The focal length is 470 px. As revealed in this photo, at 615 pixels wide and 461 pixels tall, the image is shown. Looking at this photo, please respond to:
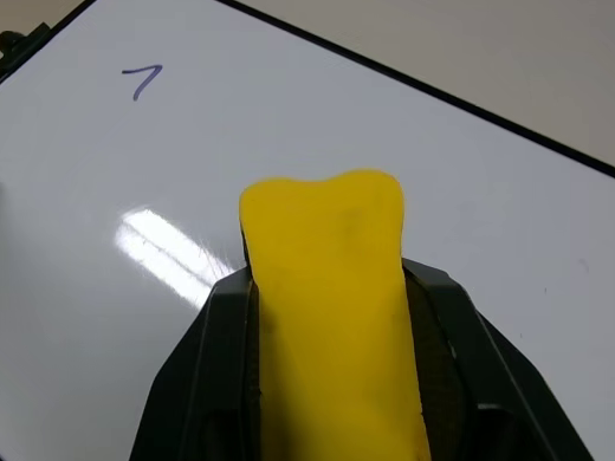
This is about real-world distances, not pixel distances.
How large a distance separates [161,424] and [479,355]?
0.149 ft

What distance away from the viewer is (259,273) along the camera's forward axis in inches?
3.64

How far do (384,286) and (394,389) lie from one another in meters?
0.019

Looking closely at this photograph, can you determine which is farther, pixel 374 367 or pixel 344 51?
pixel 344 51

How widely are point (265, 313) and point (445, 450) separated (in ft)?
0.125

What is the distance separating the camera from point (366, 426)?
0.080 meters

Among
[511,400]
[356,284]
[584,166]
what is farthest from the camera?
[584,166]

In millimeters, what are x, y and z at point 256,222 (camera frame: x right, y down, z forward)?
(-11, -2, 99)

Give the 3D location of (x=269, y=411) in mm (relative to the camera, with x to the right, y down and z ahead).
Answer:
(-7, 32, 82)

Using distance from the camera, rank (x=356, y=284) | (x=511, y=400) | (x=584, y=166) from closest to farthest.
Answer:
(x=511, y=400) < (x=356, y=284) < (x=584, y=166)

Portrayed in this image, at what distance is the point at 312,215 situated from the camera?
0.100m

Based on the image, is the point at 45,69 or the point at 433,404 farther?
the point at 45,69

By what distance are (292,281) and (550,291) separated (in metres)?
0.078

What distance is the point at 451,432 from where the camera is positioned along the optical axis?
0.068 metres

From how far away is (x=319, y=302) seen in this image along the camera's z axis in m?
0.090

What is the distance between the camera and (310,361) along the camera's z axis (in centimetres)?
8.5

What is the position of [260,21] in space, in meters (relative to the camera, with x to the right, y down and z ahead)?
(-0.018, -0.080, 0.179)

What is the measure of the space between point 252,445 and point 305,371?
23 mm

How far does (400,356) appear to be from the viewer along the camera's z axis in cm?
8.6

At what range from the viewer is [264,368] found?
8.5cm

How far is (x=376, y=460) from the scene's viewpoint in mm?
77

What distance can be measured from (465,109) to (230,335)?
127mm

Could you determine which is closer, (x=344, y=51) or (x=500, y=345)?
(x=500, y=345)
